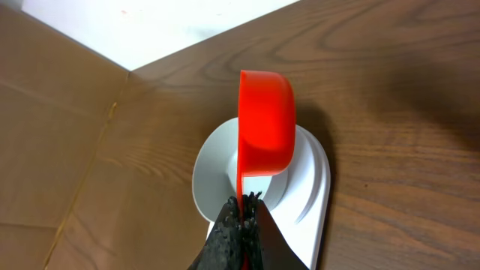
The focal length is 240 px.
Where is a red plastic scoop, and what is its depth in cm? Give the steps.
Pixel: (265, 96)
Edge pixels: (238, 141), (294, 142)
Size in pixels = sqrt((294 - 238)^2 + (142 - 141)^2) = 56 px
Physical size ≈ 2.3 cm
Depth = focal length * physical size / size in pixels = 240 * 2.3 / 56 = 9.9 cm
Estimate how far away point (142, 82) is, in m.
0.819
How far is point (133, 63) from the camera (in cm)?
88.3
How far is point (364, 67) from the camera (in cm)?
29.6
